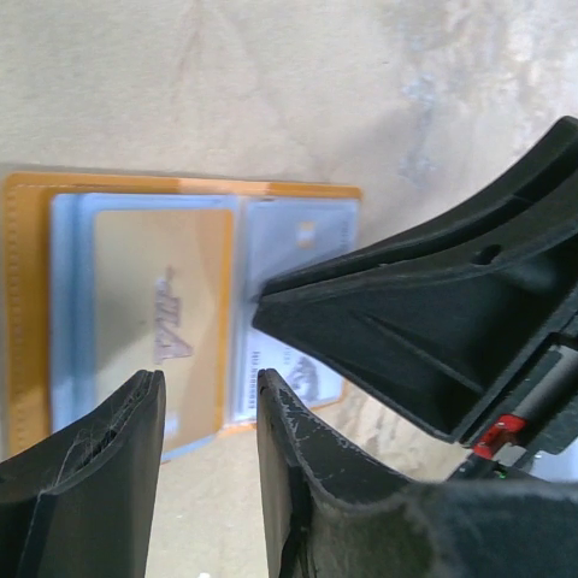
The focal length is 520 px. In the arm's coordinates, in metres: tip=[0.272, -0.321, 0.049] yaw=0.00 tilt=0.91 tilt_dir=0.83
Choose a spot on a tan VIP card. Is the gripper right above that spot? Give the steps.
Tan VIP card: at (163, 247)
Going straight down, the gripper lands at: (135, 347)
Offset right in the picture ~ 0.012 m
Offset up in the picture ~ 0.034 m
Picture right, in the arm's axes = (cos(yaw), sin(yaw)) = (cos(0.00), sin(0.00)) = (1.000, 0.000)
Picture up, in the arm's axes = (-sin(yaw), cos(yaw)) = (0.000, 1.000)
Move = offset right * picture right + offset up * picture up = 0.012 * (1.000, 0.000) + 0.034 * (0.000, 1.000) = (0.012, 0.034) m
Target = tip + move = (0.272, -0.321) + (0.012, 0.034) = (0.284, -0.287) m
Length of the move = sqrt(0.012**2 + 0.034**2) = 0.036 m
Lined up (within 0.02 m)? 0.036 >= 0.02, so no
